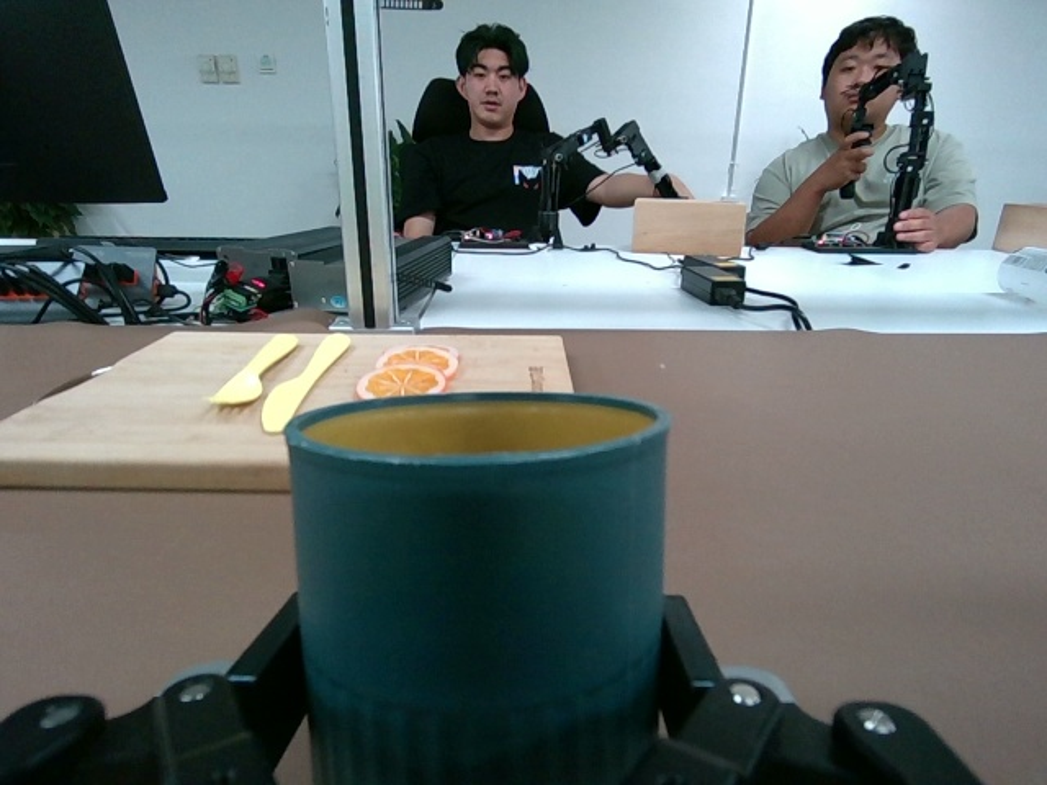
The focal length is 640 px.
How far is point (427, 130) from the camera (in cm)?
157.9
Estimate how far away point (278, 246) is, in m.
0.745
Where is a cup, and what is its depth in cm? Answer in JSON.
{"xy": [476, 556], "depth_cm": 9.6}
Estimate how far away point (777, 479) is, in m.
0.332
